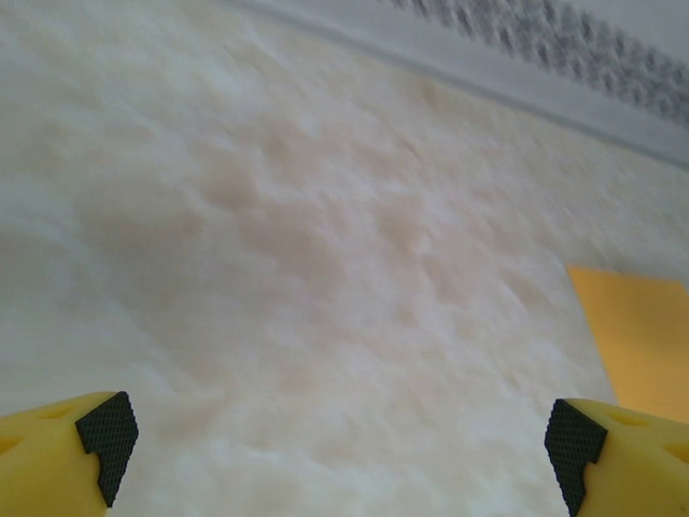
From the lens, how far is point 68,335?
0.212 metres

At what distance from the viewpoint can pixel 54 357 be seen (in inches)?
8.08

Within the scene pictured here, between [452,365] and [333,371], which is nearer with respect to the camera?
[333,371]

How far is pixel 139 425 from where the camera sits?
8.13 inches

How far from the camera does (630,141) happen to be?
2.011 feet

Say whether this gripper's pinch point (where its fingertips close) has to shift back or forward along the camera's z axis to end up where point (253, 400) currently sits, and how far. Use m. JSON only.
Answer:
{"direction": "forward", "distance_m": 0.141}

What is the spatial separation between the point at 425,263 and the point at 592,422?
26.0 cm

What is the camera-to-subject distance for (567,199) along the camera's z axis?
469mm

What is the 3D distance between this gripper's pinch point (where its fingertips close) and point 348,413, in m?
0.169

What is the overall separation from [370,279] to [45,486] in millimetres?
250

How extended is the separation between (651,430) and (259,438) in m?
0.192

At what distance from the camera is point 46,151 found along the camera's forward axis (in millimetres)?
251

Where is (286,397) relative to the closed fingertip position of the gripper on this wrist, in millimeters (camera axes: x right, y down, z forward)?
(-30, 44, 149)

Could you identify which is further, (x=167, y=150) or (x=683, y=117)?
(x=683, y=117)

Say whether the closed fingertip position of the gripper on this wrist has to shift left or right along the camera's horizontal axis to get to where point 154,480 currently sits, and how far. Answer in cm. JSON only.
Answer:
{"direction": "left", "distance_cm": 8.8}

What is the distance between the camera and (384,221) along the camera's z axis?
13.32 inches

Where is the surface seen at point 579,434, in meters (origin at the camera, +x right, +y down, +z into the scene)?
(0.048, 0.034, 0.083)

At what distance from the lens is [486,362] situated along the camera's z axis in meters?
0.315

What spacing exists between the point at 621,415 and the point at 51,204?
0.275 meters

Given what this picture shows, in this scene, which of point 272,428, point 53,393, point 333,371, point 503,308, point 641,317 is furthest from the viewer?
point 641,317

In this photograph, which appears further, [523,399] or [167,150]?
[523,399]

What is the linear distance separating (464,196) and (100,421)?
1.197 feet

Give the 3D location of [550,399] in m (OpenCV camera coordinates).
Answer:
(0.165, 0.106, 0.325)

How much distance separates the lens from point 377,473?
0.800ft

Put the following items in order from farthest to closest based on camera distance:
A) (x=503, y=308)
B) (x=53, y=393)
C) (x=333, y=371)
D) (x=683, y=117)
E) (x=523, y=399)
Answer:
(x=683, y=117), (x=503, y=308), (x=523, y=399), (x=333, y=371), (x=53, y=393)

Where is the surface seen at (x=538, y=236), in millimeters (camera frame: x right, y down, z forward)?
(198, -25, 415)

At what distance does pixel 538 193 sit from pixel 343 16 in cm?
27.4
